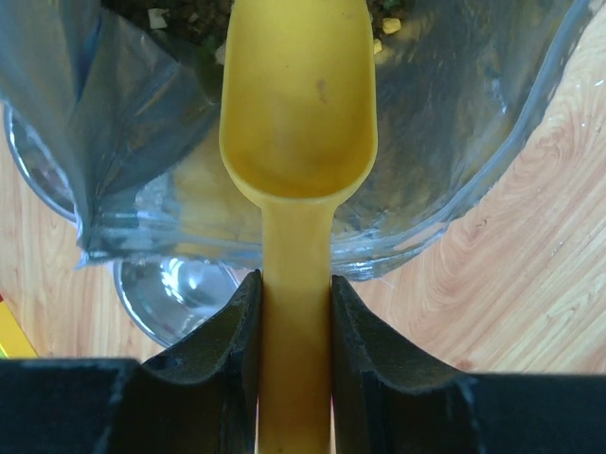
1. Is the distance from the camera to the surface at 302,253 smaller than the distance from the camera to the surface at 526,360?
Yes
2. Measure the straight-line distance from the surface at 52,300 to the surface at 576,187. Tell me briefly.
approx 56.5 centimeters
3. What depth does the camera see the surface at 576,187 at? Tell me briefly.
It's roughly 27.0 centimeters from the lens.
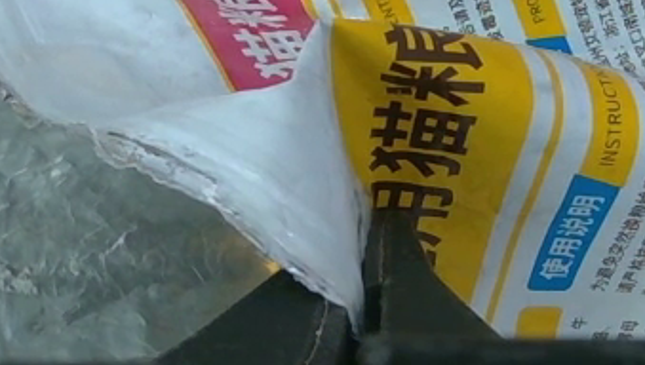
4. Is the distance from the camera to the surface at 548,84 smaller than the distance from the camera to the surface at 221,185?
No
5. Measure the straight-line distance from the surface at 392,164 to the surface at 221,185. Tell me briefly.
approx 5.3 centimeters
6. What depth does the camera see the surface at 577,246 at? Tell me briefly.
It's roughly 16.4 centimeters from the lens.
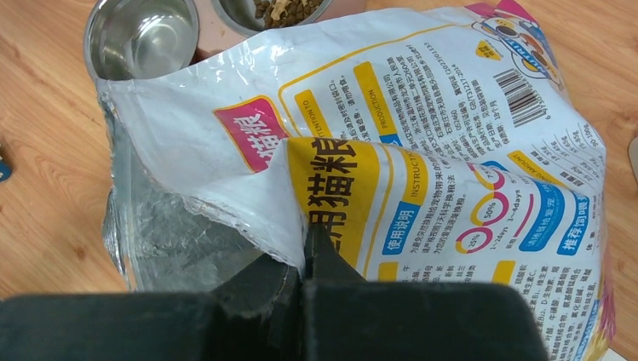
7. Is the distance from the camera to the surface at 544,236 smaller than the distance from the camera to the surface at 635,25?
Yes
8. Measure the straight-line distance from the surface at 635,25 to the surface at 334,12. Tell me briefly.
approx 27.0 centimeters
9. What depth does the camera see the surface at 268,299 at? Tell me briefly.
It's roughly 7.3 centimeters from the lens.
